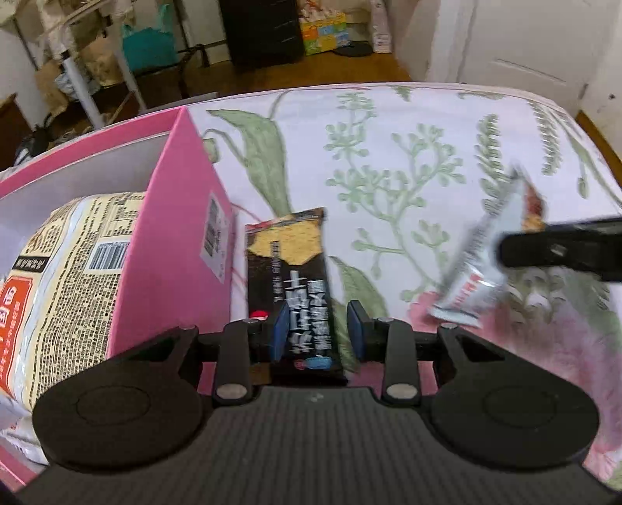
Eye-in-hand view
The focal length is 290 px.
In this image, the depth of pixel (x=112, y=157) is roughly 155 mm.
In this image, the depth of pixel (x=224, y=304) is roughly 172 mm.
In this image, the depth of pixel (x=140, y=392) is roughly 52 mm.
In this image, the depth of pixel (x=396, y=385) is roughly 62 mm.
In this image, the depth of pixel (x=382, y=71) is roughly 1214 mm.
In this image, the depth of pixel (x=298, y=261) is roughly 186 mm.
